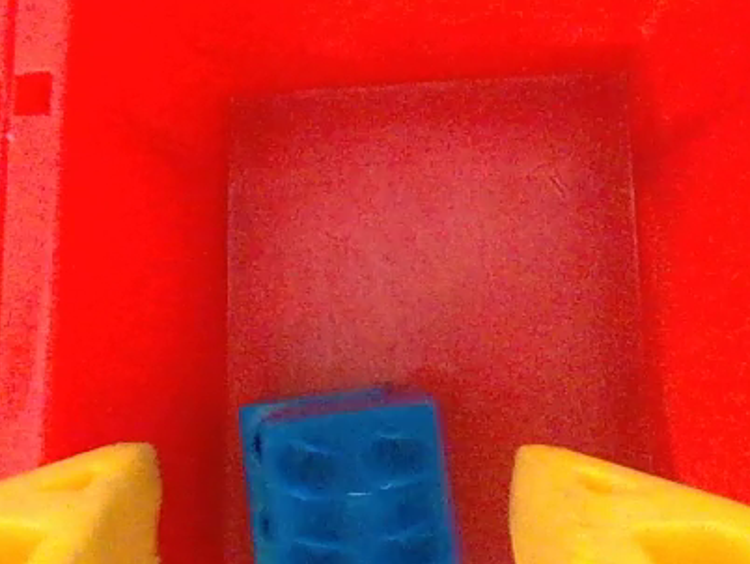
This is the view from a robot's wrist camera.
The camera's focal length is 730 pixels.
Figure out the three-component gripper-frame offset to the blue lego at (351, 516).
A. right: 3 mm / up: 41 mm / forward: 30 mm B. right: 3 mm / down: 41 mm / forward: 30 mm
B.
